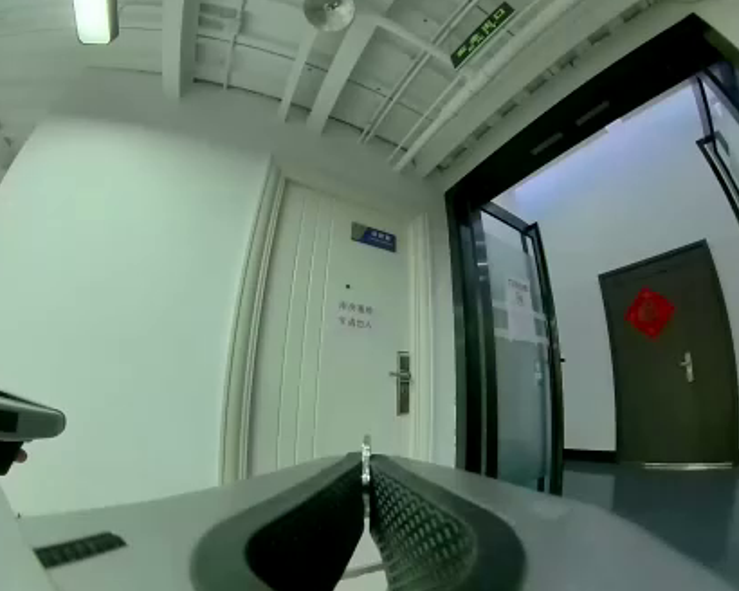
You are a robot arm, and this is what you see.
the lock @ column 402, row 386 depth value (m):
1.4
farther item, point column 534, row 269 vs point column 217, row 107:
point column 534, row 269
viewer distance to point column 530, row 300 (m):
1.8
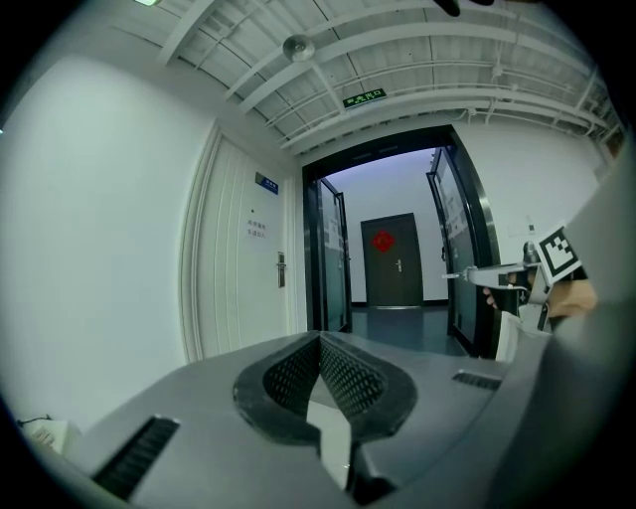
point column 406, row 164 depth value (m):
3.6
farther item, point column 249, row 188 vs the red ornament @ column 383, row 241:
red ornament @ column 383, row 241
viewer distance to point column 378, row 329 (m):
2.3
